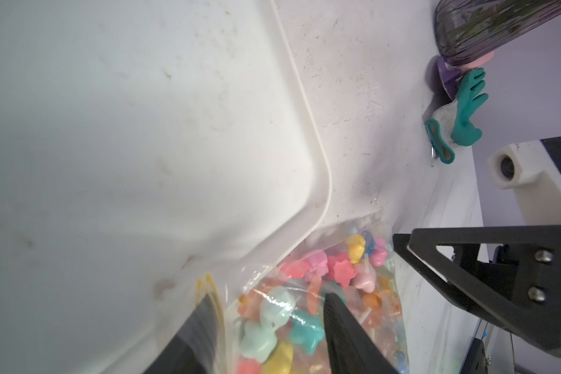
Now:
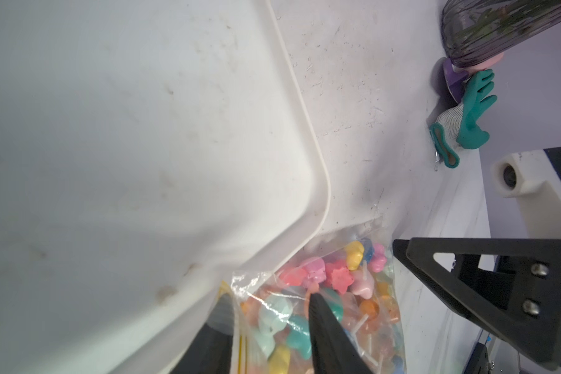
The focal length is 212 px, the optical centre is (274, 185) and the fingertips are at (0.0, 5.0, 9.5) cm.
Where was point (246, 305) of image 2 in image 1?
[247, 298]
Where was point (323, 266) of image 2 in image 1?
[325, 259]
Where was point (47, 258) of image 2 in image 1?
[35, 248]
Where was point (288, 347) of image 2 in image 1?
[291, 343]
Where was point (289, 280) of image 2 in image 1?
[291, 273]
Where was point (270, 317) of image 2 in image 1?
[272, 311]
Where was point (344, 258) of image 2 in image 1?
[345, 251]
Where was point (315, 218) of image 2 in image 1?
[316, 210]
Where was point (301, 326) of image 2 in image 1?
[304, 319]
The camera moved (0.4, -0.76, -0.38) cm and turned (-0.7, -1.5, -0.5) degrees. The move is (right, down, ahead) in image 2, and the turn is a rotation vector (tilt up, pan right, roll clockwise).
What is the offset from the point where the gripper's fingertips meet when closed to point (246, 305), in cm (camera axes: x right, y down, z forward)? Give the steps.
In image 1: (247, 298)
Lens distortion: small, but non-square pixels can throw off triangulation
Depth ≈ 12.2 cm
Right of the camera ≈ -1.6 cm
Down from the camera ≈ 6.4 cm
From the fingertips = (right, down, depth) - fingertips = (-1.6, 6.4, 12.2) - (0.0, 5.0, 9.5) = (-1.6, 1.4, 2.7) cm
Between the fingers? no
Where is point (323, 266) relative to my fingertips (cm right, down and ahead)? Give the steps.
In image 1: (325, 259)
Lens distortion: small
Corrected for the turn = (325, 259) rotated by (0.7, 1.5, 0.5) degrees = (330, 257)
Shift in y = 257 - 266 = -9 px, too small to triangulate
Depth ≈ 15.0 cm
Right of the camera ≈ 3.5 cm
Down from the camera ≈ 5.4 cm
From the fingertips = (right, down, depth) - fingertips = (3.5, 5.4, 15.0) - (0.0, 5.0, 9.5) = (3.5, 0.4, 5.5) cm
Between the fingers? no
